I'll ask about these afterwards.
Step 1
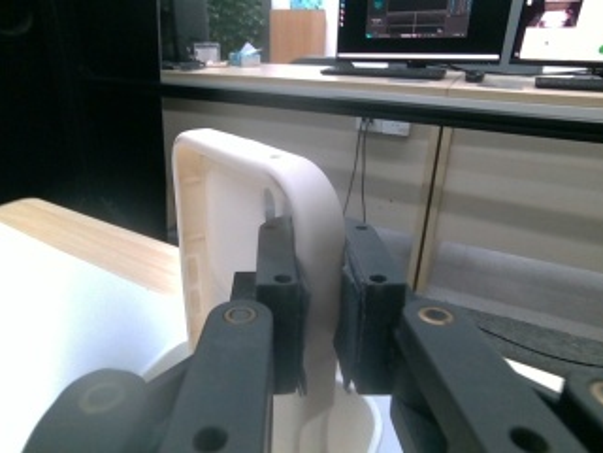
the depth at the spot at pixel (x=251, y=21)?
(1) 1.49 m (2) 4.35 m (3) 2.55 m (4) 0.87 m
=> (2)
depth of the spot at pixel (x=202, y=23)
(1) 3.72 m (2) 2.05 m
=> (2)
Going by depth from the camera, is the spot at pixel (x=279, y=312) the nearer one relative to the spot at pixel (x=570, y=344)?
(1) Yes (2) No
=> (1)
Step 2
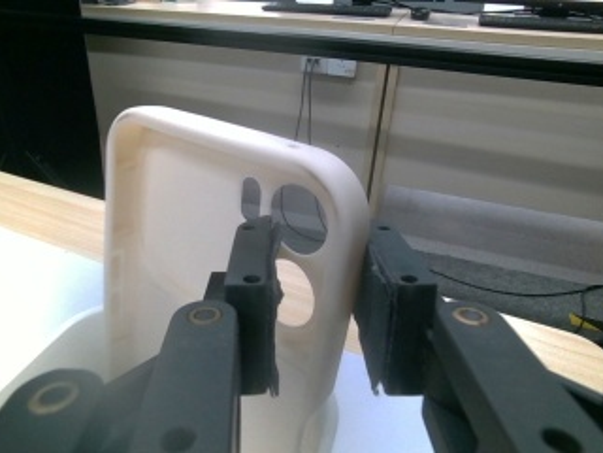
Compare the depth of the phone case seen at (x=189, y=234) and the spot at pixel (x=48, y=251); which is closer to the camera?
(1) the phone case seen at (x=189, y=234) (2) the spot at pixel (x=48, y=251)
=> (1)
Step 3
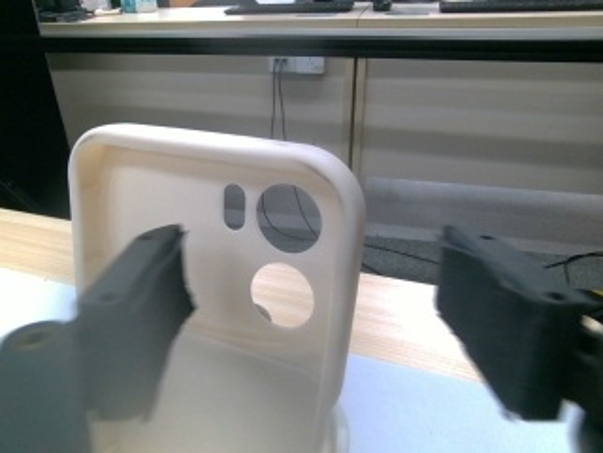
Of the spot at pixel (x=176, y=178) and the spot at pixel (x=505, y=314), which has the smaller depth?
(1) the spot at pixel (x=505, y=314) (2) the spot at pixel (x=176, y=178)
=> (1)
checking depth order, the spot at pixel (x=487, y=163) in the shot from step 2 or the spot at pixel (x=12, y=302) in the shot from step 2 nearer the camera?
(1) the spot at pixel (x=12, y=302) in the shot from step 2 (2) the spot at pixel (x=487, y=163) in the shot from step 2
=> (1)
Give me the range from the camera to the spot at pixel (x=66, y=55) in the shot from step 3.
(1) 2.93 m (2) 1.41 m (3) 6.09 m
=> (2)
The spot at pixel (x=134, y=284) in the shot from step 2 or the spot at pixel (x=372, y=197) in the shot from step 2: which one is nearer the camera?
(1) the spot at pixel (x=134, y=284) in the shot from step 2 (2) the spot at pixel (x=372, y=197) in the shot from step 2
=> (1)
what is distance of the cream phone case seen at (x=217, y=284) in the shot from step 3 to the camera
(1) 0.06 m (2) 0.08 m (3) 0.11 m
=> (3)
